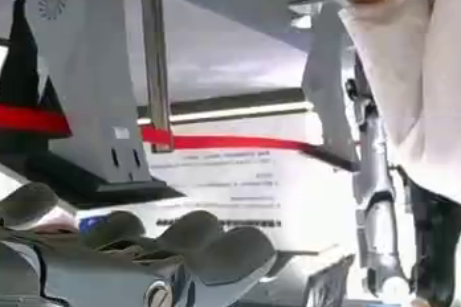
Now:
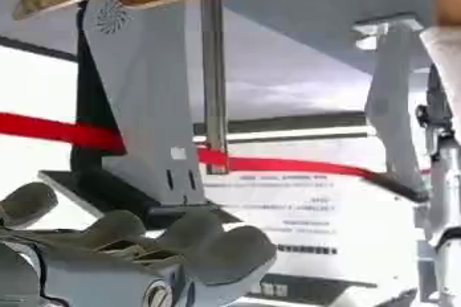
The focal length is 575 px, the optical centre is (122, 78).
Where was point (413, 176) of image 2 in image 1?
[348, 147]
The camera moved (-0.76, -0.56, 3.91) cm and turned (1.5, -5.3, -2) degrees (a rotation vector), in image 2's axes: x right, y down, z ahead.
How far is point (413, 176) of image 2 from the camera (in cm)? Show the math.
In image 1: (348, 147)
Lens distortion: small
Corrected for the turn = (348, 147) rotated by (-1.5, 5.3, 2) degrees = (410, 175)
Disparity in x = 410 - 413 = -3 px, too small to triangulate
Estimated depth ≈ 307.8 cm
